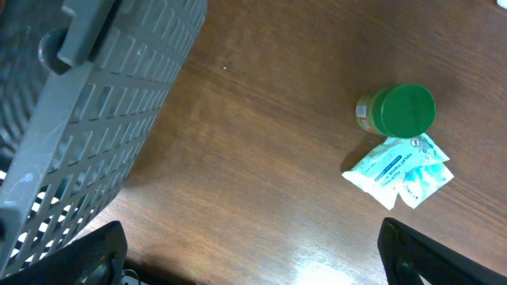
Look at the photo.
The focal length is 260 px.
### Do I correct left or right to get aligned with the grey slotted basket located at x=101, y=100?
left

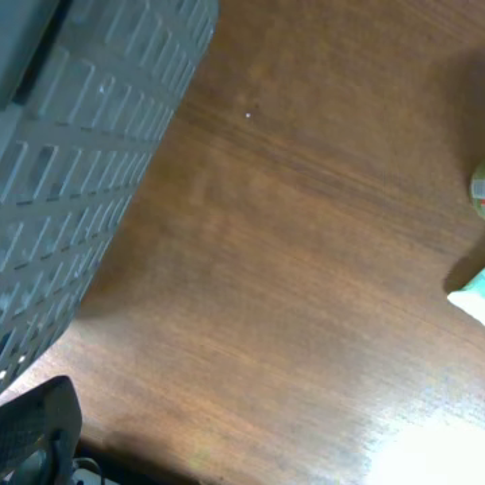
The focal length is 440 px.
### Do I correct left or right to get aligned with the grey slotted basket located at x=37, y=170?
left

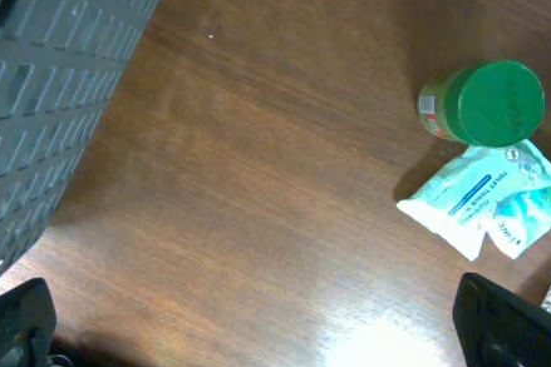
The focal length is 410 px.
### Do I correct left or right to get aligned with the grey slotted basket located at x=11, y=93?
left

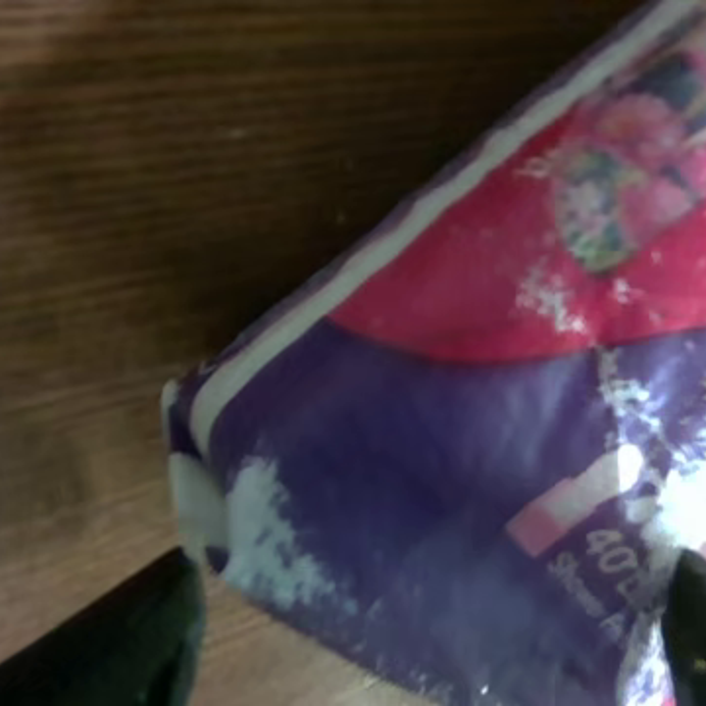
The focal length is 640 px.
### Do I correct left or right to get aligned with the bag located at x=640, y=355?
right

